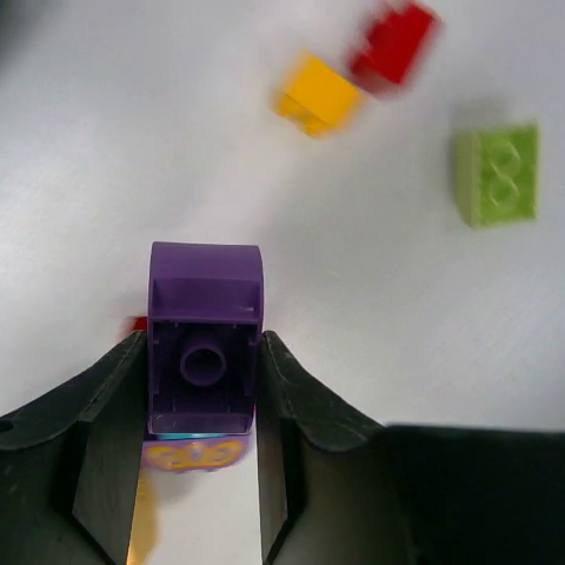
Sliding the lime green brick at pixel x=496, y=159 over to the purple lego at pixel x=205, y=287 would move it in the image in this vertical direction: down.
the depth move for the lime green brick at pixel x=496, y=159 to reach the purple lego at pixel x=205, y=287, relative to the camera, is closer
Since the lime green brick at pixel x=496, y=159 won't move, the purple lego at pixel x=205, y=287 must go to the right in the image to meet it.
